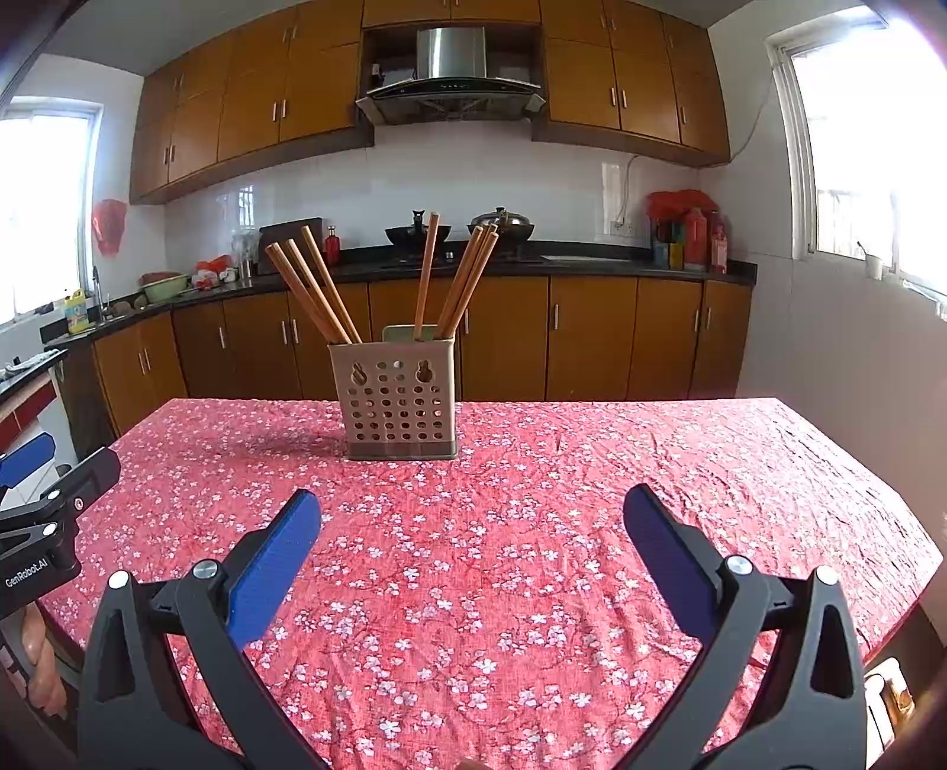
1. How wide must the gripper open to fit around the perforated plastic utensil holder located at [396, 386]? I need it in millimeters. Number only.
128
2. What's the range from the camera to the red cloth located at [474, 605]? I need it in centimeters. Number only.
23
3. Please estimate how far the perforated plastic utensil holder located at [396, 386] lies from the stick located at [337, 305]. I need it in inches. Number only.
4
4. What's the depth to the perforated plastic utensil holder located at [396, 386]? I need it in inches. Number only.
15
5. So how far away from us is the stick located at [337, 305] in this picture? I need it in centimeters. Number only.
34
